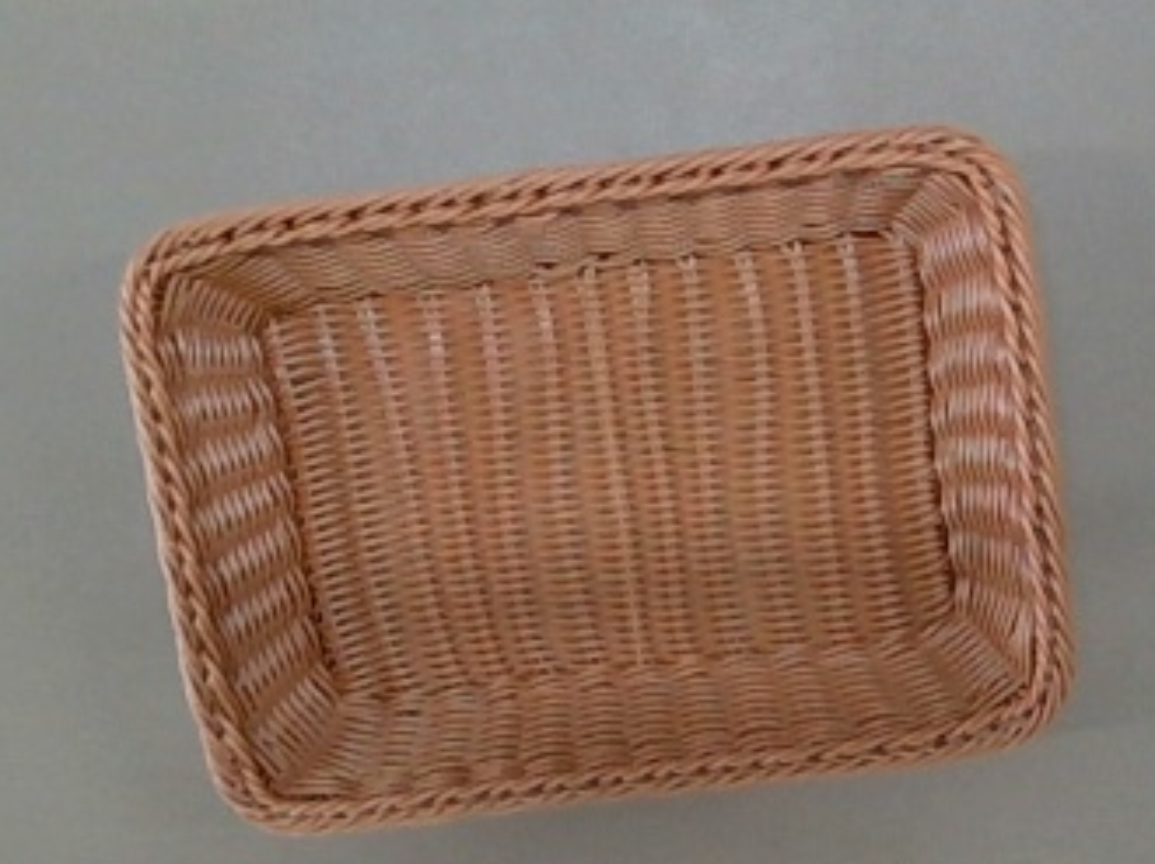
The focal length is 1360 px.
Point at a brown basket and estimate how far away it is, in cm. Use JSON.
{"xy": [621, 480], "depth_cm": 56.8}
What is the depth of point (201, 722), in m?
0.51
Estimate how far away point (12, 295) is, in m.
0.56
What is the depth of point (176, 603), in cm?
50.0
